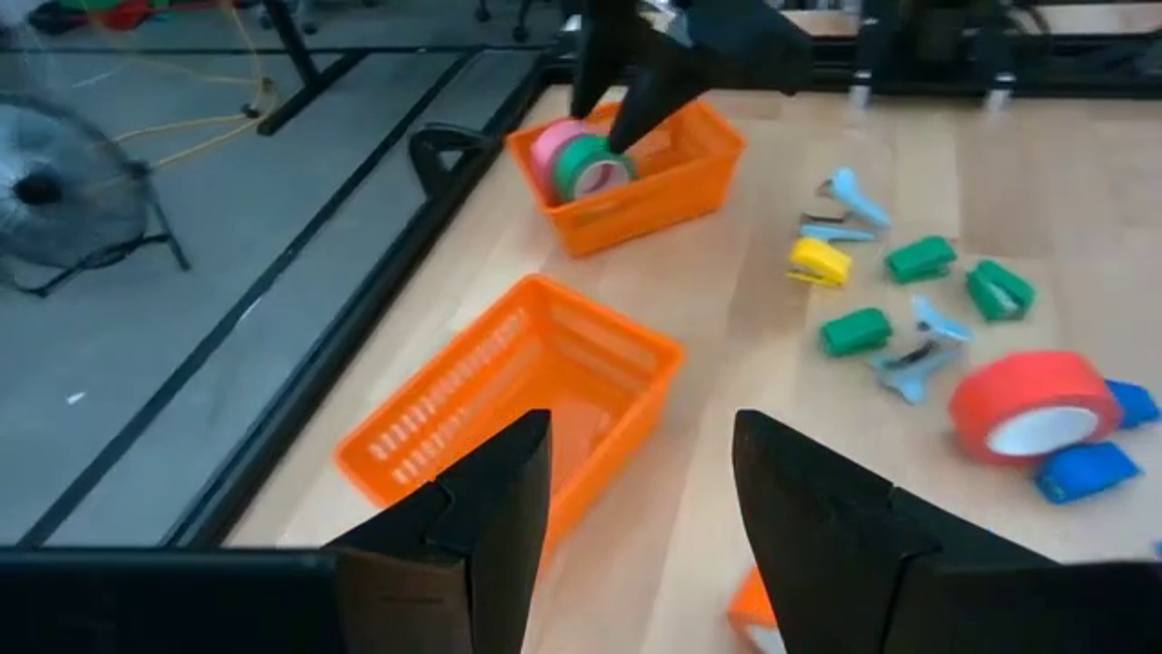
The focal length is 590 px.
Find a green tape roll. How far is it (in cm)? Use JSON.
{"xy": [590, 169], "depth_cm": 42.8}
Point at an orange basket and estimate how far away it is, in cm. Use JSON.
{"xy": [551, 355], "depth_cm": 37.8}
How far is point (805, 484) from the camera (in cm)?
7.6
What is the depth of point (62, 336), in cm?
181.1
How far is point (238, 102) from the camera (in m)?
2.766
